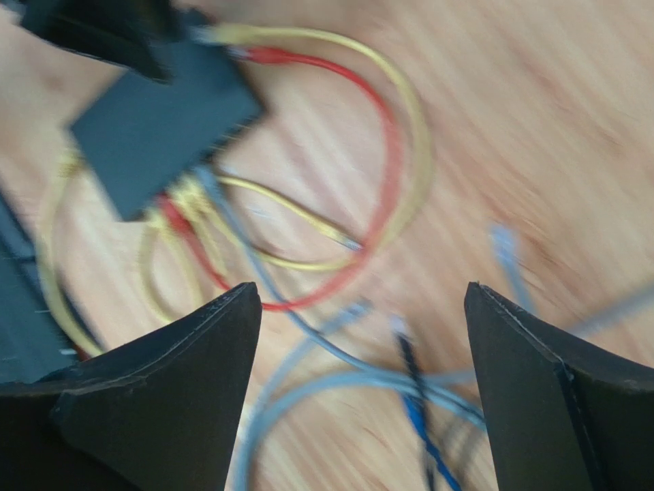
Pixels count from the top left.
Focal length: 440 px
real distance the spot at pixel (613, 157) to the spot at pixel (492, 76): 0.10m
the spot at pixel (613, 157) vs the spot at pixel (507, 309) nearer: the spot at pixel (507, 309)
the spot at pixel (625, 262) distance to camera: 0.28m
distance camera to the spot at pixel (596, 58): 0.28m
